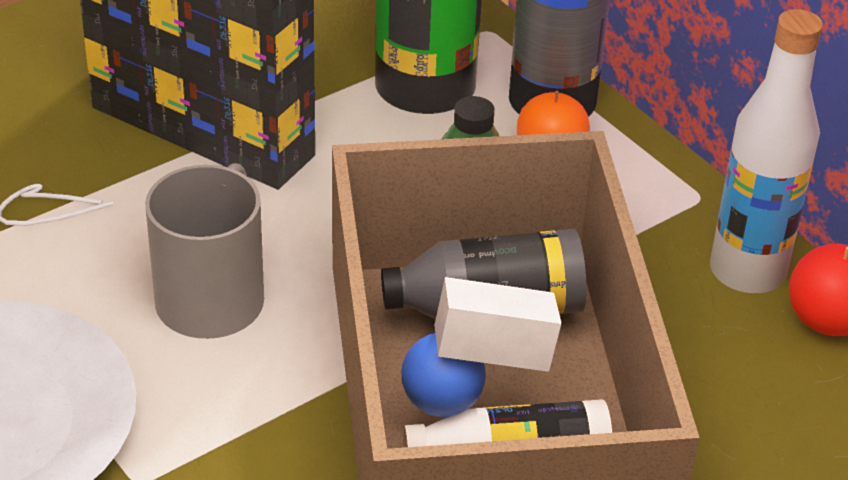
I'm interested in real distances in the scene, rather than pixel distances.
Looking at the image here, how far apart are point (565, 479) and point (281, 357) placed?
10.98 inches

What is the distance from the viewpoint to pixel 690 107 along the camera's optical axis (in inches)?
72.27

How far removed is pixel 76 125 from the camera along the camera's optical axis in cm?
148.2

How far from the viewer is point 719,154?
1.83 metres

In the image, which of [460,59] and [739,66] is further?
[739,66]

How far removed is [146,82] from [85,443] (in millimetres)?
351

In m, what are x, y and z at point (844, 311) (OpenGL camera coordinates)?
(0.304, -0.052, -1.285)

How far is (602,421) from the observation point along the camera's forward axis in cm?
118.9

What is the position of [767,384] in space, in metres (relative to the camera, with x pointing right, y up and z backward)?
(0.249, -0.105, -1.287)

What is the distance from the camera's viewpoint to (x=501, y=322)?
114.8 centimetres

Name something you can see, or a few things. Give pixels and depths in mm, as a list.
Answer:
- mug (210, 267): 1255 mm
- block (497, 324): 1149 mm

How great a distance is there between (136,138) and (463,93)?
277mm

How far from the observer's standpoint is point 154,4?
137.7 cm

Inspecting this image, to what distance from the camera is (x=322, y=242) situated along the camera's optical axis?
138.3 cm

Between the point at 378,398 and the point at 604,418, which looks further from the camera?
the point at 604,418

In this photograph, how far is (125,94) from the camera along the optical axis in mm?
1462

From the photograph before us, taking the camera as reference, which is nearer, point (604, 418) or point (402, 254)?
point (604, 418)

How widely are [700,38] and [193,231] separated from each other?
0.66 meters
